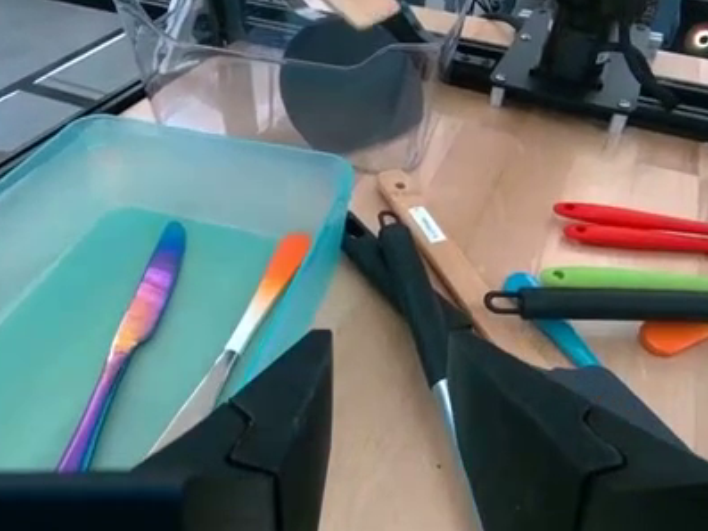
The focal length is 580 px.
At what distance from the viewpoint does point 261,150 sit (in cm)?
35.4

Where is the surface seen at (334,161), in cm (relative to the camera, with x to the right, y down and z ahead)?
(-1.2, -6.2, 34.3)

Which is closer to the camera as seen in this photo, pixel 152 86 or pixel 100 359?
pixel 100 359

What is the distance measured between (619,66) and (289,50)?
316 mm

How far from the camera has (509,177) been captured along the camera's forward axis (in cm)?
45.2

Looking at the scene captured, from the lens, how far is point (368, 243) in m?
0.362

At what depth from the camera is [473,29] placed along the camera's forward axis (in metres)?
0.661

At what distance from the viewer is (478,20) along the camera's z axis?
68.3cm

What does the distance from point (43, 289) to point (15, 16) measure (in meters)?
3.159

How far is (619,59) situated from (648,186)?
0.176 metres

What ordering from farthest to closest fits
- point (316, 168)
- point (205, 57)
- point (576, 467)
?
point (205, 57) > point (316, 168) > point (576, 467)

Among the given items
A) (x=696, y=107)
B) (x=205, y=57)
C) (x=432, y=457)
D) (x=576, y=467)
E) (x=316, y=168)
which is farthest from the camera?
(x=696, y=107)

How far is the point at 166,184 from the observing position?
15.34 inches

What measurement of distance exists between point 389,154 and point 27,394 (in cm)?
28.8

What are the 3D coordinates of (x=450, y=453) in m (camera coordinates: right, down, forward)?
(0.046, 0.089, 0.278)

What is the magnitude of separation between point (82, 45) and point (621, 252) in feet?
9.130

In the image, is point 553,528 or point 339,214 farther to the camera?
point 339,214

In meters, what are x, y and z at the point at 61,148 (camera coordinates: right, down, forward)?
(-0.184, -0.074, 0.358)

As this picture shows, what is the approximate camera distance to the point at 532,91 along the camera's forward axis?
512mm

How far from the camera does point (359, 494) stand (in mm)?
262

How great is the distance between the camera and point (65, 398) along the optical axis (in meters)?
0.293

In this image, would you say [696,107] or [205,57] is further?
[696,107]

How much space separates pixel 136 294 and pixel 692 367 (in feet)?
1.044
